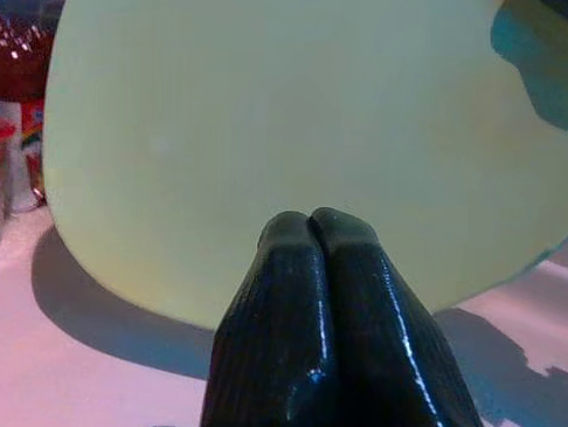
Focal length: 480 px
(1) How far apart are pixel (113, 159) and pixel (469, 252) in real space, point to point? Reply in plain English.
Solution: Roughly 166 mm.
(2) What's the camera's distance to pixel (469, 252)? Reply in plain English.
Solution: Its depth is about 179 mm.
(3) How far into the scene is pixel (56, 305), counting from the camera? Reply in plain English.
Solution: The depth is 281 mm.
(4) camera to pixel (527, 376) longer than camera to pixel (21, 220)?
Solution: No.
